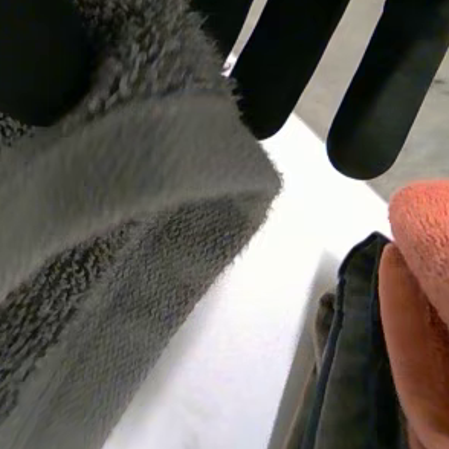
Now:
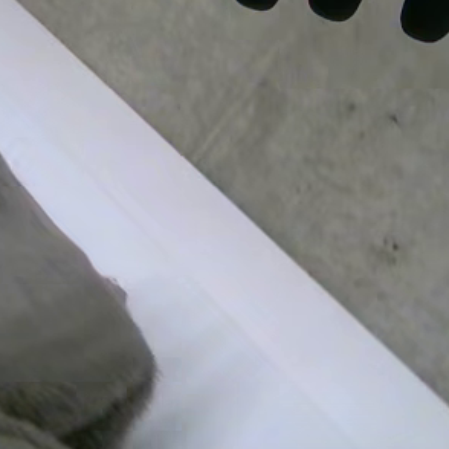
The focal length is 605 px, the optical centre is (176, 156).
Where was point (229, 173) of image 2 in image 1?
out of view
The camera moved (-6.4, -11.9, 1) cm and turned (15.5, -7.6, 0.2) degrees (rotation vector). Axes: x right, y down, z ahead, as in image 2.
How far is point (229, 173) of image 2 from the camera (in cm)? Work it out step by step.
Match in image 1: out of view, so can't triangulate
Estimated depth ≈ 63.8 cm
